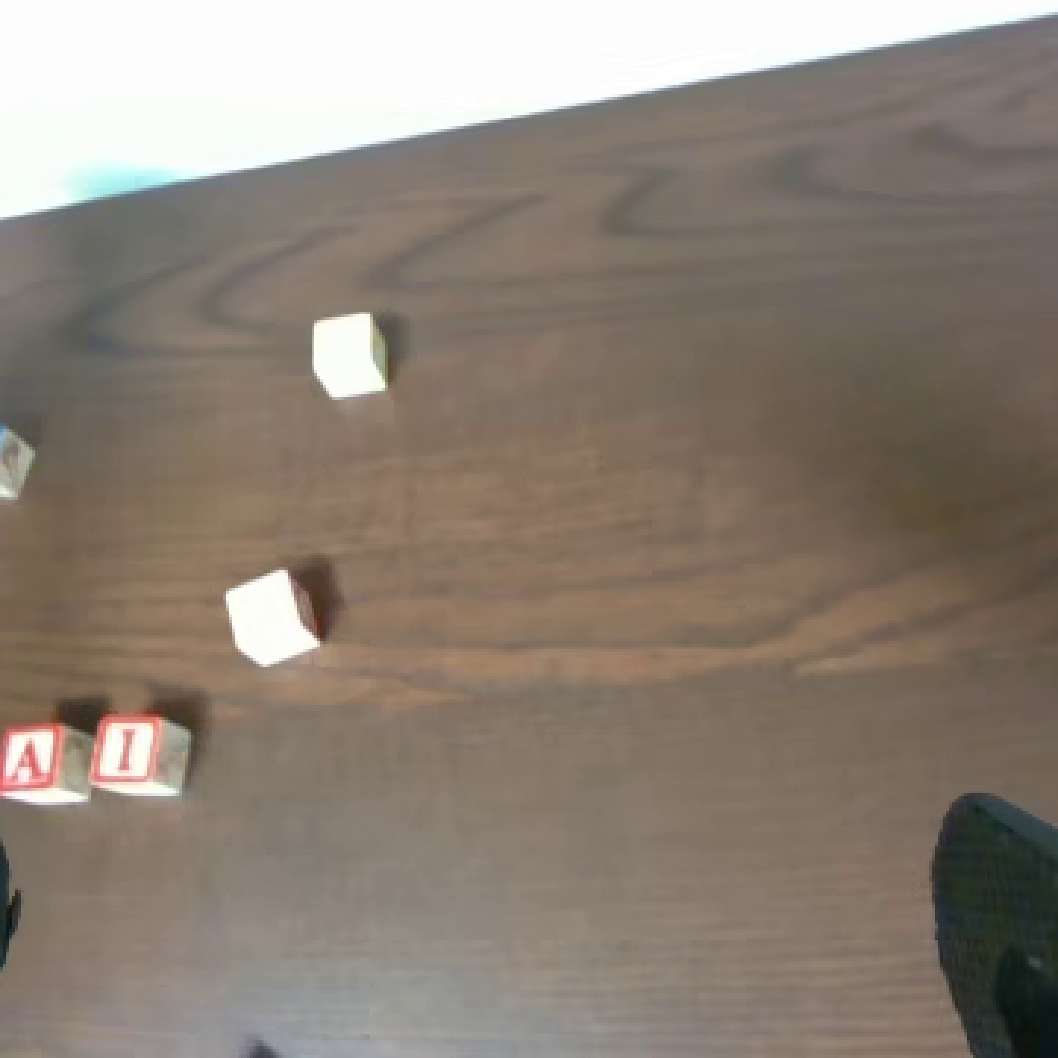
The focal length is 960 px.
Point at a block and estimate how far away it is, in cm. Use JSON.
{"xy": [142, 759], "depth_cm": 41.7}
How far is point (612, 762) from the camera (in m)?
0.40
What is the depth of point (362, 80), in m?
0.56
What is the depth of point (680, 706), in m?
0.41
